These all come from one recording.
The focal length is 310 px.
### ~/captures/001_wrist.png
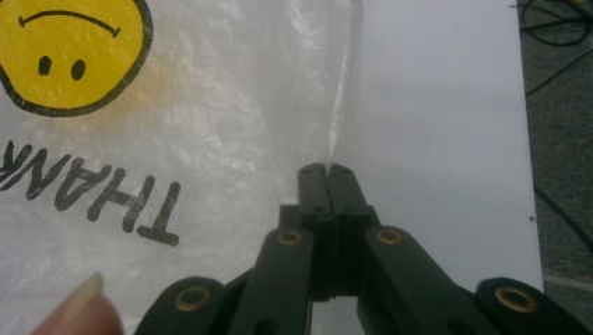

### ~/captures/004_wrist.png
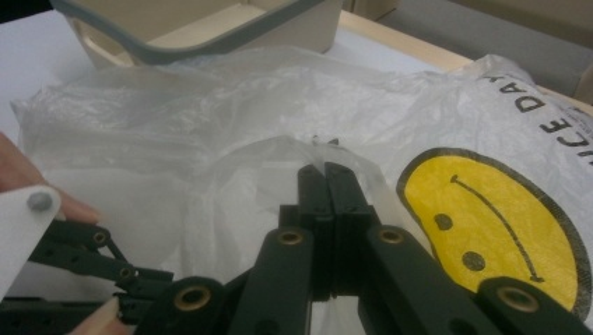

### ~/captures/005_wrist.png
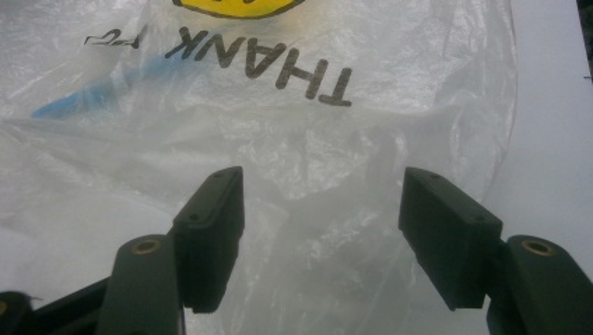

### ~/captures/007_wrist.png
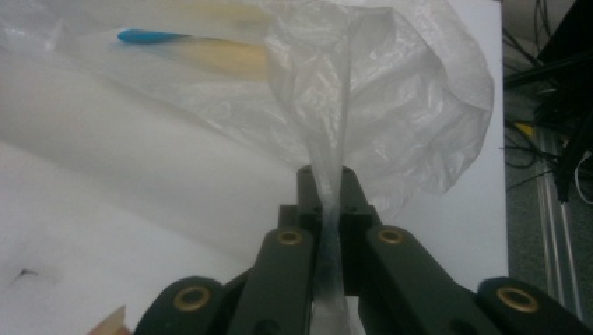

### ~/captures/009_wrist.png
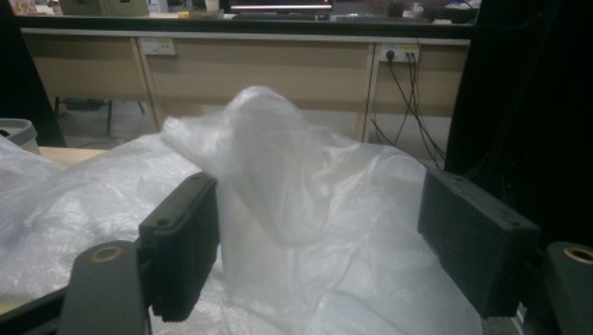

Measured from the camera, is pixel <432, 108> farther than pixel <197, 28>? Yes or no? yes
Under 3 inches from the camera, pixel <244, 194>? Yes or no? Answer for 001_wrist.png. no
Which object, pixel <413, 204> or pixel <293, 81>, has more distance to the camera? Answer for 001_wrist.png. My answer is pixel <293, 81>.
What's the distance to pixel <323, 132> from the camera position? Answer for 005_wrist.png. Its depth is about 7.1 inches.
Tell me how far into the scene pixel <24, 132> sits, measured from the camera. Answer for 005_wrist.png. Looks like 8.1 inches.
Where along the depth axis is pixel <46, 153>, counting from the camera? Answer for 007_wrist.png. About 8.4 inches.
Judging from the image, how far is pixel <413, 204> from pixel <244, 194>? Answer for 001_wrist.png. Roughly 3.2 inches.
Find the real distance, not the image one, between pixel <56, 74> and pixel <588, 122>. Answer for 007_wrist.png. Just about 55.4 inches.
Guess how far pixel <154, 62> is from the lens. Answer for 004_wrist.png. Pixel <154, 62> sits about 8.5 inches away.
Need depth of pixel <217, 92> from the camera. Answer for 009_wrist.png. It's 65.6 inches away.
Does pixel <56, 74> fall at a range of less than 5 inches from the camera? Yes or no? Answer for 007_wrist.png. no
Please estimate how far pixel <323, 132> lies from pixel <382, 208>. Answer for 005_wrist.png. roughly 2.2 inches
